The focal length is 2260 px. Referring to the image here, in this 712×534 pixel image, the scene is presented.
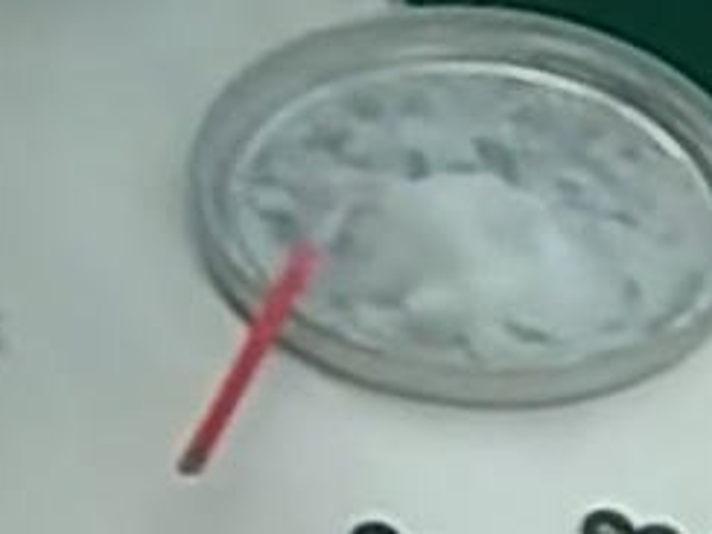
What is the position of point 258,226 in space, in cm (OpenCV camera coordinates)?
(-2.2, -0.9, 51.8)

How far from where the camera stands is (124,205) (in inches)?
20.15

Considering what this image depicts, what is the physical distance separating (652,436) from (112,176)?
0.14 m

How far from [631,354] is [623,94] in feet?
0.30

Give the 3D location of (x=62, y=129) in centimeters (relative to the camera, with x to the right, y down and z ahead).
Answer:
(-6.9, -3.2, 53.3)

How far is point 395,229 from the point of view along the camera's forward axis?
494 millimetres

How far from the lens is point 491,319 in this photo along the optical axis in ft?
1.60

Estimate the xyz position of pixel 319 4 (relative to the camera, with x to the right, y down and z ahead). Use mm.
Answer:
(-9, -66, 569)

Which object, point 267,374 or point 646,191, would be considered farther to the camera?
point 646,191

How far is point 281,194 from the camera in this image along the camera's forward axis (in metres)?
0.52

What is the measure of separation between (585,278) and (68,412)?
116 mm

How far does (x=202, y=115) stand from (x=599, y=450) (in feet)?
0.43

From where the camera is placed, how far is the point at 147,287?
19.55 inches

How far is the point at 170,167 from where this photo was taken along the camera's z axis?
0.52 metres

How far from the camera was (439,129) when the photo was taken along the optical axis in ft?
1.79

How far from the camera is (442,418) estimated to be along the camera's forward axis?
1.559 ft

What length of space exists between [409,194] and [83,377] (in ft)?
0.27

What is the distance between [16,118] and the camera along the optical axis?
53.4 centimetres

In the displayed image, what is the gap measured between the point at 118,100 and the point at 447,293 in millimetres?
102
